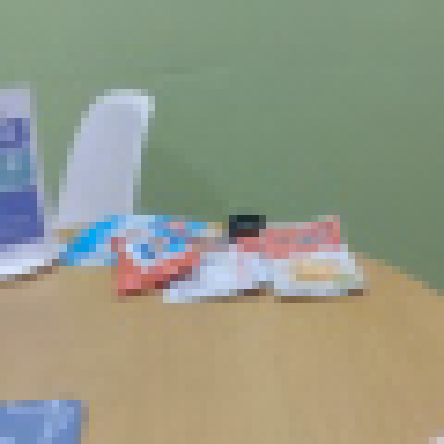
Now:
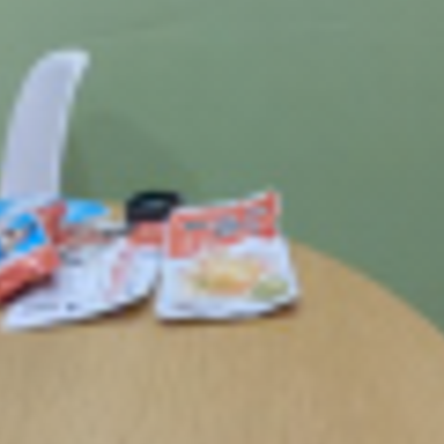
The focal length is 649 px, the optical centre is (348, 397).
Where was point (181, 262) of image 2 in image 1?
[281, 262]
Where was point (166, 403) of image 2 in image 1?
[299, 342]
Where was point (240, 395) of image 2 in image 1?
[342, 338]
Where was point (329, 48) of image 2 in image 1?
[339, 90]
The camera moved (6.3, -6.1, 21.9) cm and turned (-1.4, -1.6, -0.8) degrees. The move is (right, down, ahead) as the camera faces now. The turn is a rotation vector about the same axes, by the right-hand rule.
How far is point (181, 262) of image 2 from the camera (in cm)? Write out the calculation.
Same point in image 1: (281, 262)
Lens distortion: too large to triangulate
Depth ≈ 41.0 cm
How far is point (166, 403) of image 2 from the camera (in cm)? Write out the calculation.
Same point in image 1: (299, 342)
Lens distortion: too large to triangulate
Depth ≈ 30.3 cm
